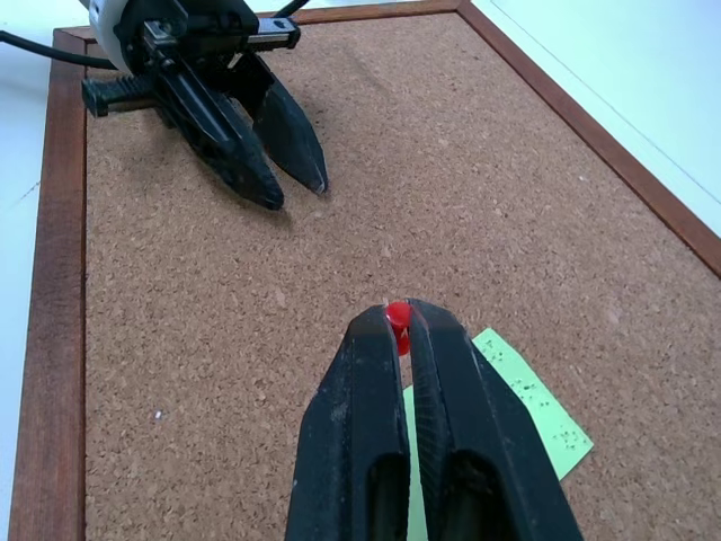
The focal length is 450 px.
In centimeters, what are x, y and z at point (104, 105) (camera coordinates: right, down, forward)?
(-10.5, -6.9, 18.3)

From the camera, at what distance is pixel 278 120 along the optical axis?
0.678 ft

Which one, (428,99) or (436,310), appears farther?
(428,99)

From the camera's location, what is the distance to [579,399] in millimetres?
158

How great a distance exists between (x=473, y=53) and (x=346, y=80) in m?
0.098

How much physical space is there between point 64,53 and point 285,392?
23.8cm

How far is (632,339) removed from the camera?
174 mm

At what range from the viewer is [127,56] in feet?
0.631

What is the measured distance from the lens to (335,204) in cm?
20.5

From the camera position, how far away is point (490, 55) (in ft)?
0.983

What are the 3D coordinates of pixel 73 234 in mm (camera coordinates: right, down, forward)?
(-118, -15, 184)

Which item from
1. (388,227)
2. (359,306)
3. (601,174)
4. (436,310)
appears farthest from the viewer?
(601,174)

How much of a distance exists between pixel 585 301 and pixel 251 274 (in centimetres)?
13.8

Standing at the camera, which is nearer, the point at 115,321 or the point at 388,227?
the point at 115,321

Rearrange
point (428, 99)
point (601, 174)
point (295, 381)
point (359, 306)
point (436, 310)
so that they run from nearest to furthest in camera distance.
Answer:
point (436, 310) → point (295, 381) → point (359, 306) → point (601, 174) → point (428, 99)

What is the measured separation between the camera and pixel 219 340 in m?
0.160

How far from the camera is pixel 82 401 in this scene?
0.143m

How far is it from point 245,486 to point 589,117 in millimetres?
271

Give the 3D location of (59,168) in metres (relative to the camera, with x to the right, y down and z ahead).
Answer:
(-0.141, -0.049, 0.208)

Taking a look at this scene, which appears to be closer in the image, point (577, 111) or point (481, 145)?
point (481, 145)

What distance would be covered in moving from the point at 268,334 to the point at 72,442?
0.227 ft

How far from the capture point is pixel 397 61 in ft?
0.936

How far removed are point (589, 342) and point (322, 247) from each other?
0.114m
